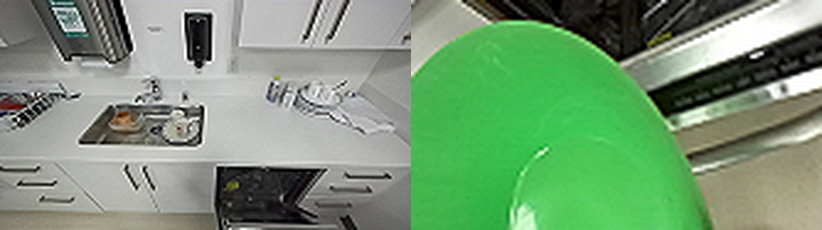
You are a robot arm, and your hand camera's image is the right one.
As the crow flies, the lime-green bowl near (529, 163) to point (477, 5) is 23.4 inches.
Looking through the camera, the lowered dishwasher door near (782, 59) is about 10.9 inches away.
The range from the camera to point (549, 193) is 7.9 inches.
Of the lime-green bowl near (529, 163) and point (460, 63), the one in front from the camera's view is point (460, 63).
The camera sees point (803, 187) at a depth of 31.7 inches.
The scene depth at point (464, 183) is 7.6 inches.
